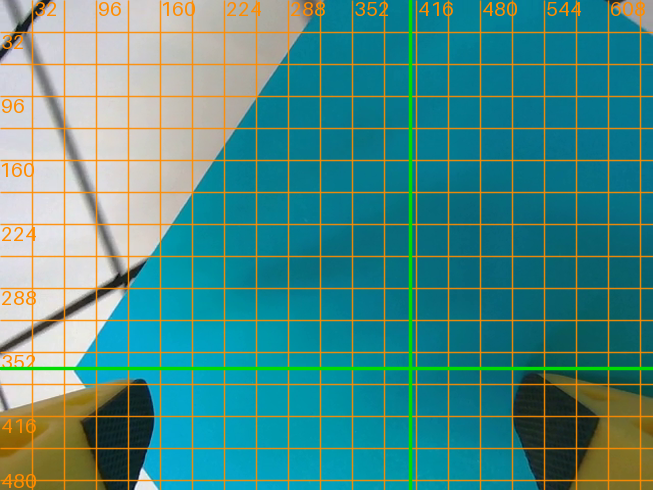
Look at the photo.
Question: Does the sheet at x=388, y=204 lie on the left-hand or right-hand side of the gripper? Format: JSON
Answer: {"result": "right"}

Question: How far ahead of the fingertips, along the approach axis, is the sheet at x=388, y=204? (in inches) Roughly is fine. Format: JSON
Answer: {"result_in": 1}

